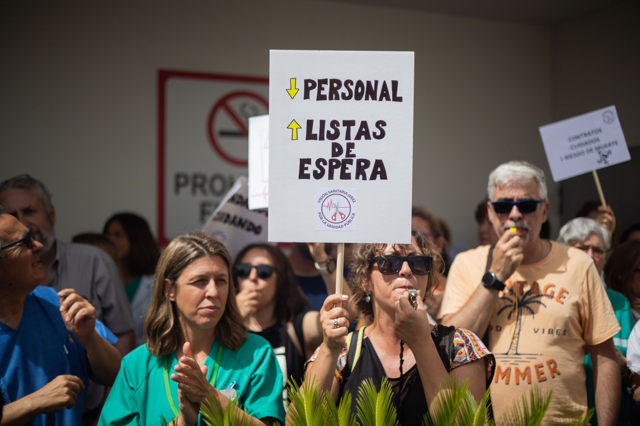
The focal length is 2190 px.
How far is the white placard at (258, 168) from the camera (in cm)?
639.2
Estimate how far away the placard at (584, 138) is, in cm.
657.3
